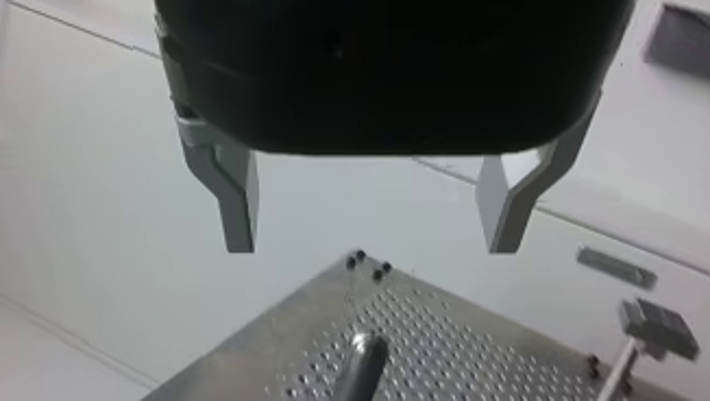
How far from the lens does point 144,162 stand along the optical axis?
1.308 metres

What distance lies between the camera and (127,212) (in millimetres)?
1345

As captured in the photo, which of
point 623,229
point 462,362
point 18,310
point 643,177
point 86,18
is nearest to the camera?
point 462,362

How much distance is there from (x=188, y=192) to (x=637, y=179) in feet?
2.769

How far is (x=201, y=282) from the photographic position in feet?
4.283

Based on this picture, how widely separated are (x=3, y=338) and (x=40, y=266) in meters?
0.169

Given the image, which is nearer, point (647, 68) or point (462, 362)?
point (462, 362)

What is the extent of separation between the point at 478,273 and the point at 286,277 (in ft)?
1.172

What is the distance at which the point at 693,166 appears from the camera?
47.72 inches

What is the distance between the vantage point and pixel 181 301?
1.329 meters

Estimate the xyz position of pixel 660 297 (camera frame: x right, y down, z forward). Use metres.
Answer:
(0.458, 0.145, 1.018)

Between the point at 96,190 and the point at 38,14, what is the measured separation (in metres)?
0.382

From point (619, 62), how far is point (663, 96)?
0.097 metres

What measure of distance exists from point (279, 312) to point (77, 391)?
98.6 cm

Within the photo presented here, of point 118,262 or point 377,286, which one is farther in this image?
point 118,262

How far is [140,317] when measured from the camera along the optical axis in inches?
54.12

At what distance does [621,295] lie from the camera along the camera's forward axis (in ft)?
3.387

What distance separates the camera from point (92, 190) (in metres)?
1.368

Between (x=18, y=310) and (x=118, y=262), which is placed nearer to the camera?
(x=118, y=262)

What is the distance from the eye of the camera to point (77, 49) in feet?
4.356

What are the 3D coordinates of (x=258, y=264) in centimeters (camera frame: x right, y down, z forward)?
(-18.5, 12.3, 125.1)

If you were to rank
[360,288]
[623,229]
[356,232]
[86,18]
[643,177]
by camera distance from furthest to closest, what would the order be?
[86,18], [643,177], [356,232], [623,229], [360,288]

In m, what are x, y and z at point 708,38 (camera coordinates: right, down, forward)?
(0.596, -0.274, 1.153)
